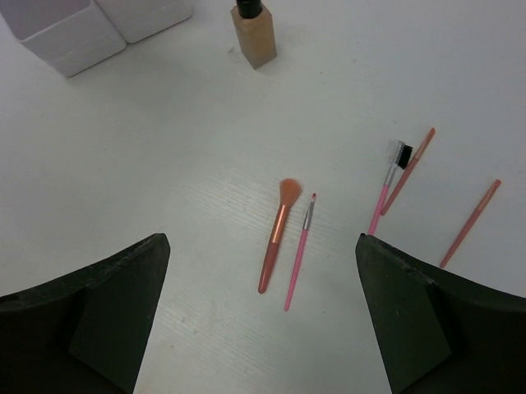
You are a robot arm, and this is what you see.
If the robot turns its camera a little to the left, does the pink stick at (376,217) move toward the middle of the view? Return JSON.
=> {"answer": "no"}
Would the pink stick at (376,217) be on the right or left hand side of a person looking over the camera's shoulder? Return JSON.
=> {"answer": "right"}
